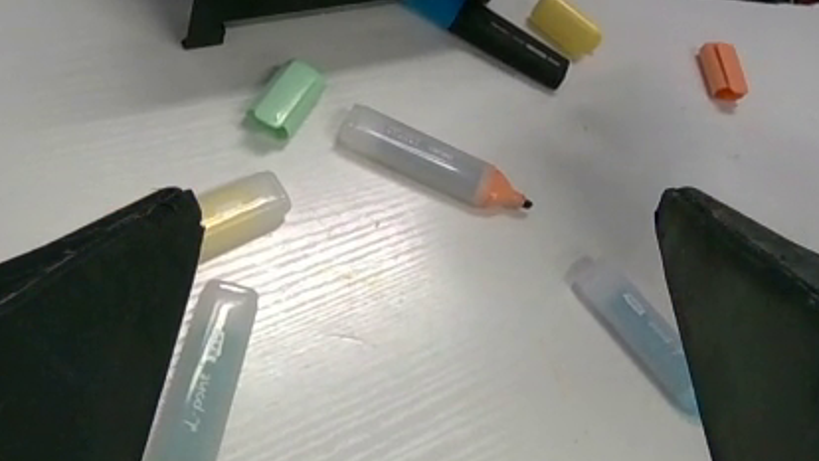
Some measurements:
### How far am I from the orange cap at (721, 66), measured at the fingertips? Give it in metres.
0.403

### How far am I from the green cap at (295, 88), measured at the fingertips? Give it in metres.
0.230

